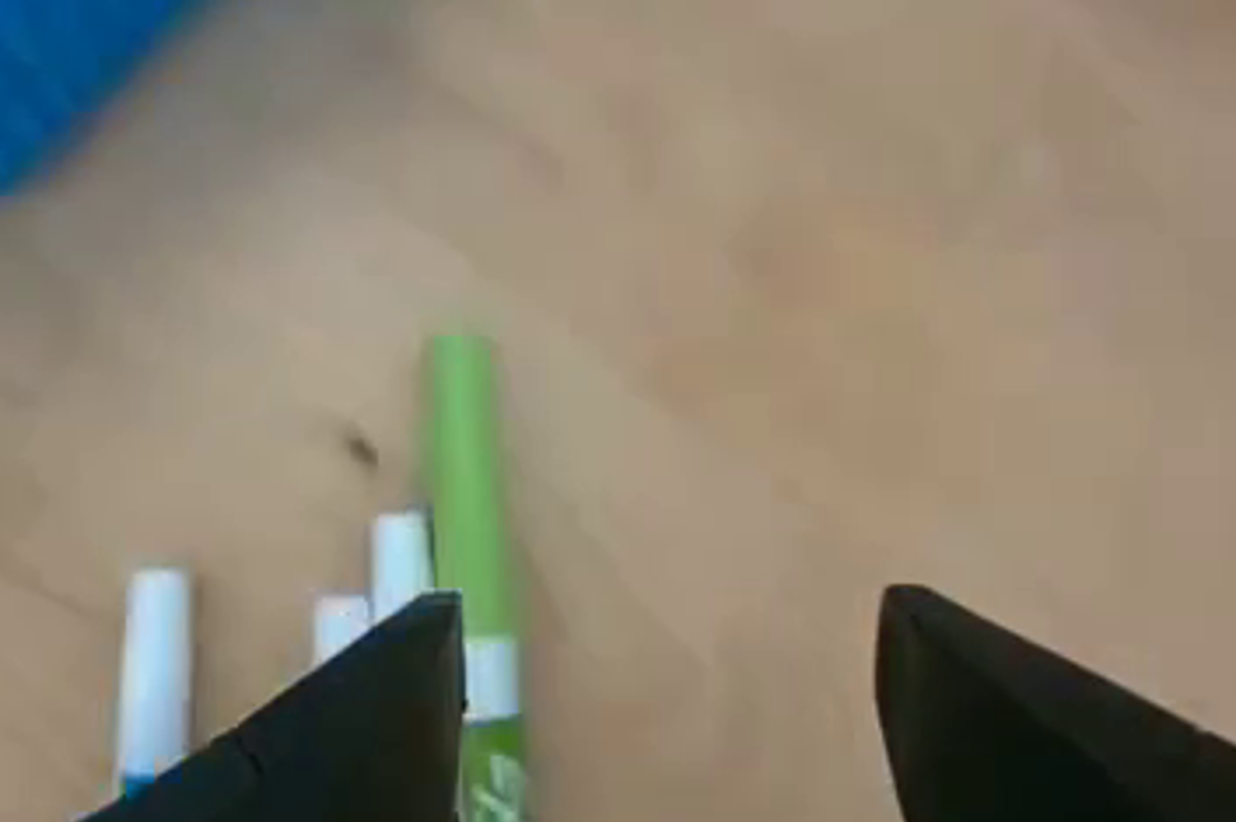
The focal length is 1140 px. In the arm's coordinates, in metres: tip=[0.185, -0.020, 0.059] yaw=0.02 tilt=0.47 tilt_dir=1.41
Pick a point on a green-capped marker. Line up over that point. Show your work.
Green-capped marker: pixel (467, 554)
Going straight down, the gripper lands at: (575, 605)
Gap right in the picture ≈ -0.017 m
Gap up in the picture ≈ 0.008 m
Picture right, in the arm's axes = (cos(yaw), sin(yaw)) = (cos(0.02), sin(0.02)) = (1.000, 0.020)
Picture up, in the arm's axes = (-sin(yaw), cos(yaw)) = (-0.020, 1.000)
Move = gap right × picture right + gap up × picture up = -0.017 × (1.000, 0.020) + 0.008 × (-0.020, 1.000) = (-0.017, 0.008) m
Target = tip + move = (0.185, -0.020) + (-0.017, 0.008) = (0.168, -0.012) m
Distance to move = √((-0.017)² + 0.008²) = 0.019 m
Already lined up (within 0.02 m)? 0.019 < 0.02, so yes
